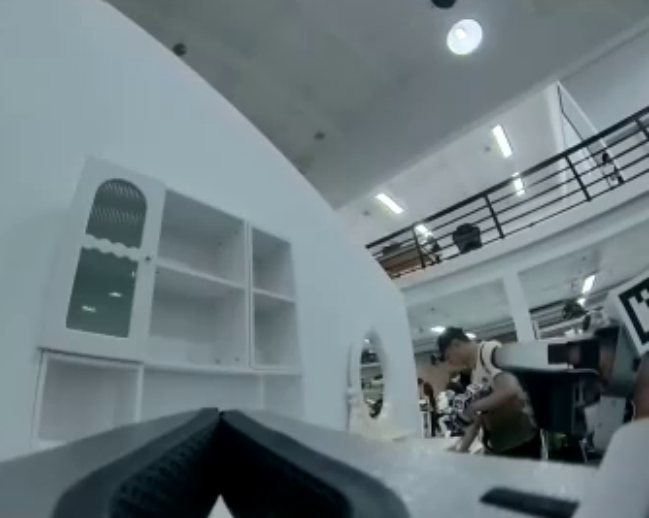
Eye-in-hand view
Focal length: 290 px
[INFO] the surface at column 117, row 111 depth (from camera): 1.14m
[INFO] the surface at column 298, row 70 depth (from camera): 4.52m
[INFO] the surface at column 329, row 136 depth (from camera): 5.82m
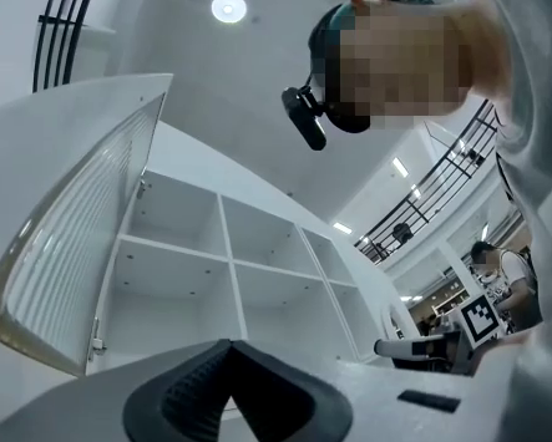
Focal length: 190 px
[INFO] the surface at column 166, row 289 depth (from camera): 0.46m
[INFO] the surface at column 92, row 320 depth (from camera): 0.16m
[INFO] the surface at column 143, row 201 depth (from camera): 0.58m
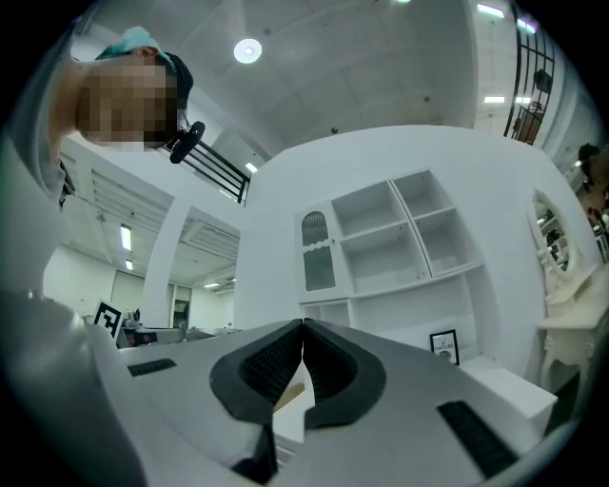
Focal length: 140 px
[INFO] the surface at column 408, row 163 depth (from camera): 0.98m
[INFO] the surface at column 343, row 309 depth (from camera): 0.87m
[INFO] the surface at column 214, row 290 depth (from camera): 5.42m
